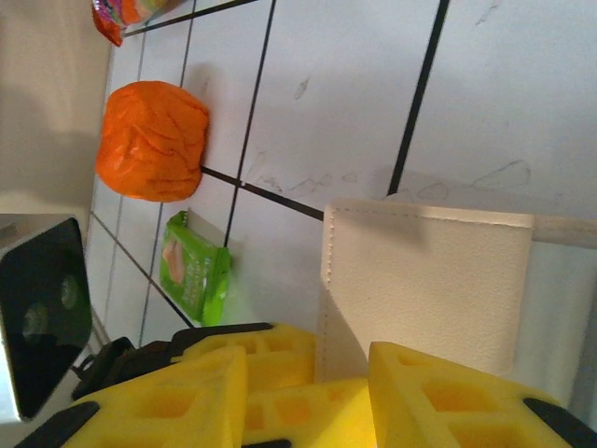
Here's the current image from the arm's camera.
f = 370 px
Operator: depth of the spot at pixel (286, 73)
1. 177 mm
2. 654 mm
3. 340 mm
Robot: 1
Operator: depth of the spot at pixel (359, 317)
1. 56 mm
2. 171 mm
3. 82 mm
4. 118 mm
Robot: 4
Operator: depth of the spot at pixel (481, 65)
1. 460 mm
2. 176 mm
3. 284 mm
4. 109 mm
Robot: 4
